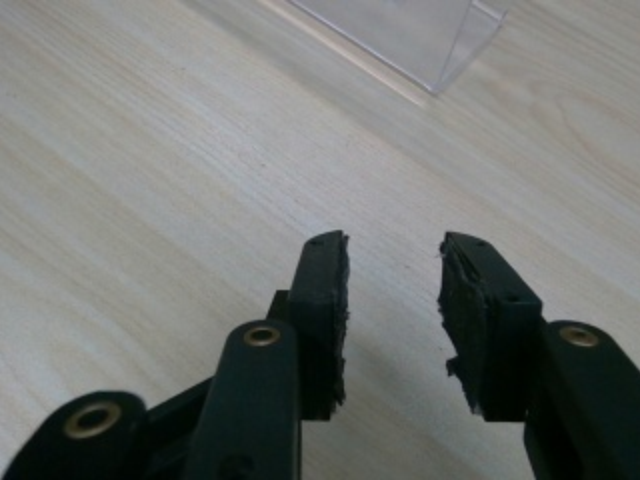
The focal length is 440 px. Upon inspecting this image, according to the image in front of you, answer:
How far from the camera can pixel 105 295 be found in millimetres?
140

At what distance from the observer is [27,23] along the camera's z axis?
183 mm

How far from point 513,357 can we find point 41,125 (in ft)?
0.566

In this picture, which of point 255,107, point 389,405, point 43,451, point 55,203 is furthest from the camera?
point 255,107

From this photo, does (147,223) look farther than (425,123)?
No

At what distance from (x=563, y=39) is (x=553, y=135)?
6.3 cm

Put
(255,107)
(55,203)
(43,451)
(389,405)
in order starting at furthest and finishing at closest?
(255,107)
(55,203)
(389,405)
(43,451)

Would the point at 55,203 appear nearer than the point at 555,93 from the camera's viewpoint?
Yes

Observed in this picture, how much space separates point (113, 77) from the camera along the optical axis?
0.573 ft

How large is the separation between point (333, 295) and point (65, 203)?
11.7cm

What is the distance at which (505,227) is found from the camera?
159mm

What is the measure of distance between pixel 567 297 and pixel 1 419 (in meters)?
0.178

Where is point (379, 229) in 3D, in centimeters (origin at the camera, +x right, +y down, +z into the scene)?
(2.1, -0.4, 15.5)

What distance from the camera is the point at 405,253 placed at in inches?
5.97

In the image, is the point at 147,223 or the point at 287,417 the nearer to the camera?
the point at 287,417

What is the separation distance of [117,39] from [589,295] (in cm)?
20.9

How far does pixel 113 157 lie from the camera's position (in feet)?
0.525

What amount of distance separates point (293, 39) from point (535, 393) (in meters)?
0.172

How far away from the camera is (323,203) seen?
0.157m

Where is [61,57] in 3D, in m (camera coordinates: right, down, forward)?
(-0.101, -0.072, 0.177)

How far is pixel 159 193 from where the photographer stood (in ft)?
0.509

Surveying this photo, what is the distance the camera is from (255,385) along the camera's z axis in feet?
0.198

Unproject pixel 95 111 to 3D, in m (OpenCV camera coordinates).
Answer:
(-0.083, -0.048, 0.168)
